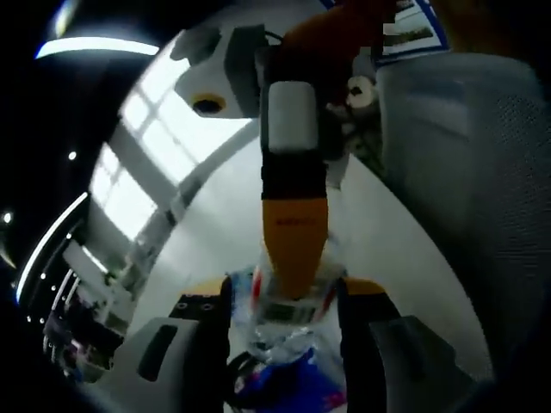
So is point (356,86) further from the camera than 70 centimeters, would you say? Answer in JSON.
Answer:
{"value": true}
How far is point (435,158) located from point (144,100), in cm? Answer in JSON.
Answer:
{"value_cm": 312.7}
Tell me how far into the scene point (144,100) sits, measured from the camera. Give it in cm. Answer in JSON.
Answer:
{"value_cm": 180.3}
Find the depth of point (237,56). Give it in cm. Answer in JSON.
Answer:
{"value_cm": 7.9}
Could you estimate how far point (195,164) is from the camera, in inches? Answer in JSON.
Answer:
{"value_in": 96.3}
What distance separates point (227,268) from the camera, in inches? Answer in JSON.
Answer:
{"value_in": 15.4}
